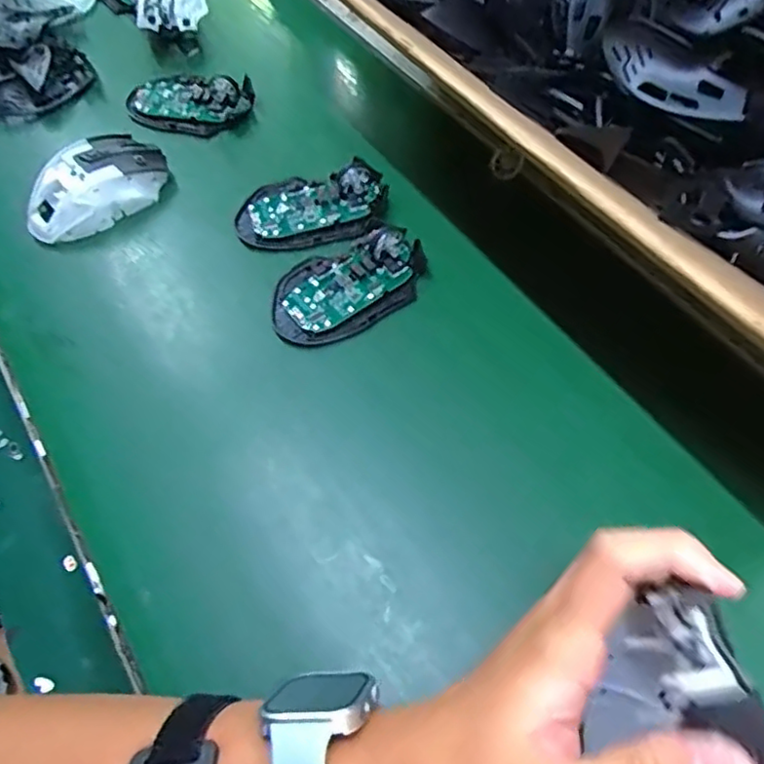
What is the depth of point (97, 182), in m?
0.479
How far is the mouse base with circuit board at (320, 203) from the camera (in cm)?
48.3
